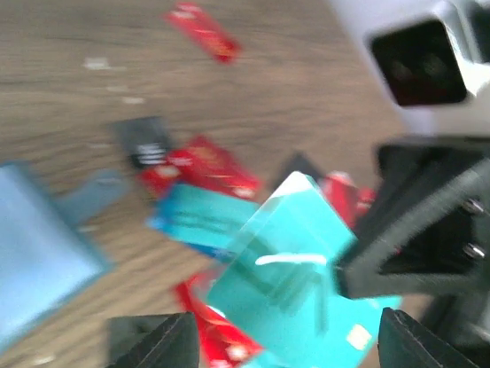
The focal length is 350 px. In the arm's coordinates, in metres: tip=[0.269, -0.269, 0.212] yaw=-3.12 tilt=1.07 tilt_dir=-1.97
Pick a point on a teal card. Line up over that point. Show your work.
Teal card: at (283, 292)
Going straight down, the gripper lands at: (241, 342)
Error right in the picture ≈ 0.011 m
Error up in the picture ≈ 0.017 m
Picture right, in the arm's axes = (cos(yaw), sin(yaw)) = (cos(-3.12), sin(-3.12)) = (-1.000, -0.022)
Picture up, in the arm's axes = (-sin(yaw), cos(yaw)) = (0.022, -1.000)
Move = error right * picture right + error up * picture up = 0.011 * (-1.000, -0.022) + 0.017 * (0.022, -1.000) = (-0.011, -0.017) m
Target = tip + move = (0.269, -0.269) + (-0.011, -0.017) = (0.258, -0.286) m
Distance to move = sqrt((-0.011)^2 + (-0.017)^2) = 0.02025 m
Lined up to begin with (within 0.02 m)? 0.02025 >= 0.02, so no
